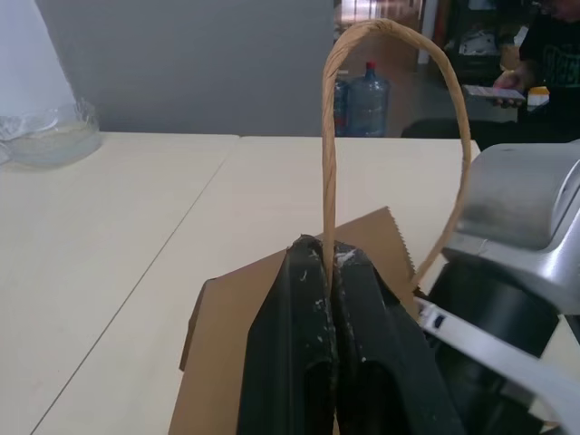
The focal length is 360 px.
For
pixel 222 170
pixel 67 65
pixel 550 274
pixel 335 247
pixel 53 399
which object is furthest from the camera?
pixel 67 65

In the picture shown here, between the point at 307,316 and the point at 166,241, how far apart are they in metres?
0.37

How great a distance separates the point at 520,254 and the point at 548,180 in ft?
0.10

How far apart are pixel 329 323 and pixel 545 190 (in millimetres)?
123

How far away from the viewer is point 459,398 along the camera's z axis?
0.431 ft

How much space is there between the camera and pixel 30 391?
0.886 ft

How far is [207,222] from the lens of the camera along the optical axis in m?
0.43

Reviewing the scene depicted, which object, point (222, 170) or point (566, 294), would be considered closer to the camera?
point (566, 294)

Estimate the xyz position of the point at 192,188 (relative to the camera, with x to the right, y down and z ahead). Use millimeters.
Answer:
(-136, -42, 500)

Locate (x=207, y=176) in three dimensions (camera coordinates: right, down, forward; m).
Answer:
(-0.122, -0.063, 0.526)

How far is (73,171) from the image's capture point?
57.5 cm

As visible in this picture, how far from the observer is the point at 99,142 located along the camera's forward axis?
0.64 metres

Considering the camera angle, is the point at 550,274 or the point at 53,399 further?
the point at 53,399

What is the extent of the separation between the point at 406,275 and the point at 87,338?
29.1 cm

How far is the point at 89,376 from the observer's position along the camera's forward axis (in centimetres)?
27.8

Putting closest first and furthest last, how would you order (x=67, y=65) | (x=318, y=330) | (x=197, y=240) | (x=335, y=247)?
(x=318, y=330) < (x=335, y=247) < (x=197, y=240) < (x=67, y=65)

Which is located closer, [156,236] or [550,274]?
[550,274]

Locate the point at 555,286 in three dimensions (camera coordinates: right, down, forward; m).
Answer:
(0.101, 0.026, 0.134)

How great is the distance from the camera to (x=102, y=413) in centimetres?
25.3

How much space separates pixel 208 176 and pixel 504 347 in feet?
1.49

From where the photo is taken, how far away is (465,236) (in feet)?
0.53

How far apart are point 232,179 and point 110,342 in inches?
10.80

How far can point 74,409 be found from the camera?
25.8 centimetres
